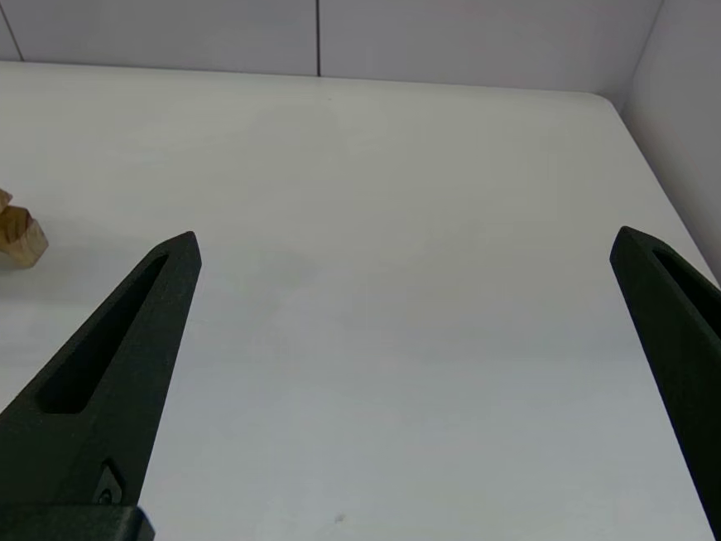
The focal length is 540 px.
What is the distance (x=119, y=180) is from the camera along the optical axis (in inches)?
20.53

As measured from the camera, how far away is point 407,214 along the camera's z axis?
0.495 metres

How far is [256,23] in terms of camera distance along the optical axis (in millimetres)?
637

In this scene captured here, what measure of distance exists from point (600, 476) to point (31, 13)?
2.508 ft

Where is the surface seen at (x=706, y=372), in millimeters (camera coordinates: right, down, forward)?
(57, 17, 88)

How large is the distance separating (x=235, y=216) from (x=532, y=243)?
0.876ft

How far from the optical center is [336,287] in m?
0.424

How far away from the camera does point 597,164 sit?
0.574m

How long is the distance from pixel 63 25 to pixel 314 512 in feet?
2.150

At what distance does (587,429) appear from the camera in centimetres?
33.8

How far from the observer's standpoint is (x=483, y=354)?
0.379 m

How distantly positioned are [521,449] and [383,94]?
485mm

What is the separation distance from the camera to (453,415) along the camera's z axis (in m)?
0.343

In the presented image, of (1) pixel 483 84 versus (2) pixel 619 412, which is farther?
(1) pixel 483 84

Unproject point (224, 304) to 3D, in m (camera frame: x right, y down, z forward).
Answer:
(-0.103, 0.026, 0.405)

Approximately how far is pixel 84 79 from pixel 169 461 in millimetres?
564

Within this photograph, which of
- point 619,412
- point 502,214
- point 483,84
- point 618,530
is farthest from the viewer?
point 483,84

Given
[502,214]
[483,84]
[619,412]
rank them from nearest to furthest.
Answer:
[619,412], [502,214], [483,84]

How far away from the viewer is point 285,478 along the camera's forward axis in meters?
0.308

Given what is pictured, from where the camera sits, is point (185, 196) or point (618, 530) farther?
point (185, 196)

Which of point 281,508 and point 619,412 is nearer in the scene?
point 281,508

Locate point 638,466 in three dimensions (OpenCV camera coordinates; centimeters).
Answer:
(16.8, 11.8, 32.2)

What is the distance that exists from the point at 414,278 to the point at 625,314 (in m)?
0.165
